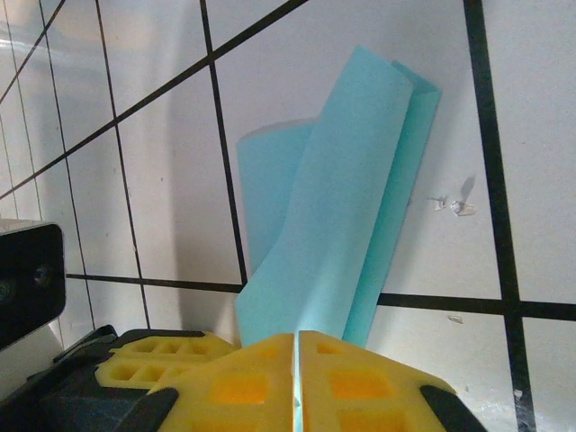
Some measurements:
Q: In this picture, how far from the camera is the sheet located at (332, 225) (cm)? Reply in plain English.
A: The distance between the lens and the sheet located at (332, 225) is 10.9 cm.
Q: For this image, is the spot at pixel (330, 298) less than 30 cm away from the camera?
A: Yes.
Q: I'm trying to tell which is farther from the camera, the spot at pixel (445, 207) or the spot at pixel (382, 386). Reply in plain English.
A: Between the spot at pixel (445, 207) and the spot at pixel (382, 386), the more distant from the lens is the spot at pixel (445, 207).
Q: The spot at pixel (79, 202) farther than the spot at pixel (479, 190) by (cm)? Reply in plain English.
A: The distance from the camera to the spot at pixel (79, 202) exceeds that to the spot at pixel (479, 190) by 18.7 cm.
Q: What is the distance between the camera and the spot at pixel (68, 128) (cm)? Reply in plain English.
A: From where the picture was taken, the spot at pixel (68, 128) is about 27.2 cm away.
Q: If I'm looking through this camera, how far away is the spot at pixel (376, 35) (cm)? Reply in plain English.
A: In camera coordinates, the spot at pixel (376, 35) has a depth of 10.1 cm.
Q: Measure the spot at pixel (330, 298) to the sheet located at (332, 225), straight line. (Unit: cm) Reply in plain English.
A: From the spot at pixel (330, 298) to the sheet located at (332, 225) it is 2.4 cm.
